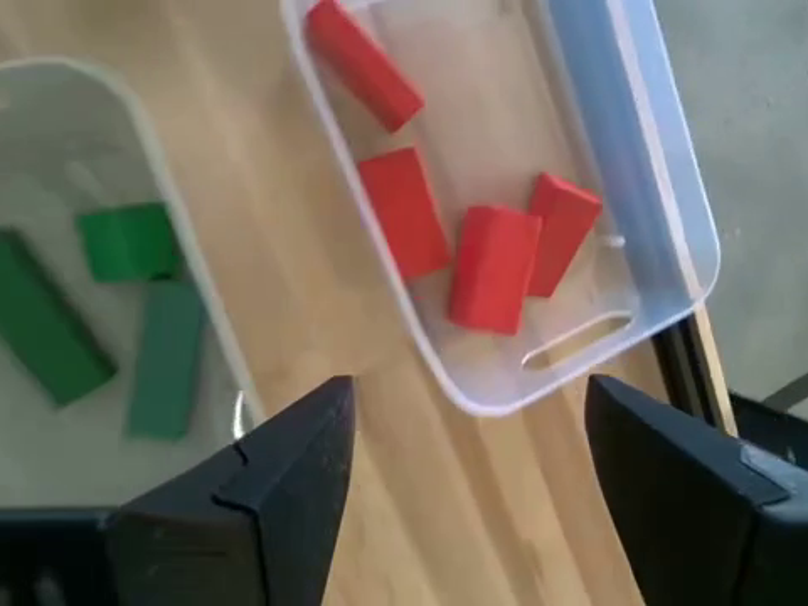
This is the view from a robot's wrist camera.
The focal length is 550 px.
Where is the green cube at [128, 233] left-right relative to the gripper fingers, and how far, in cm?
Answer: Approximately 13.4 cm to the left.
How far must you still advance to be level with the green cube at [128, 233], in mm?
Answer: I'd say 125 mm.
